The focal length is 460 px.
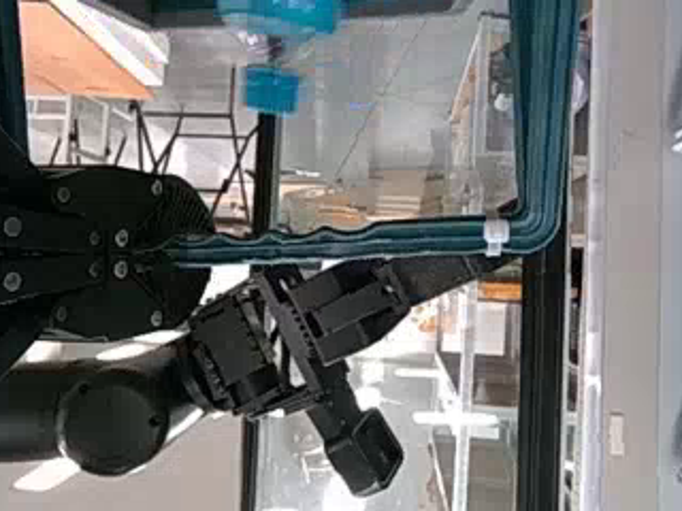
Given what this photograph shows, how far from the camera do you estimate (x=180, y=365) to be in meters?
0.343

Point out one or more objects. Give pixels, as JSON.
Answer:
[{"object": "blue-capped bottle", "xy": [271, 90]}, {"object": "teal basket", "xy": [542, 128]}]

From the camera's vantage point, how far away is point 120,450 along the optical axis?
317 mm

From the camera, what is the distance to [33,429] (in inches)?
12.84

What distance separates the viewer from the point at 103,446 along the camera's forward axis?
1.039ft

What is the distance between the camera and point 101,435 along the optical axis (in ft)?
1.041
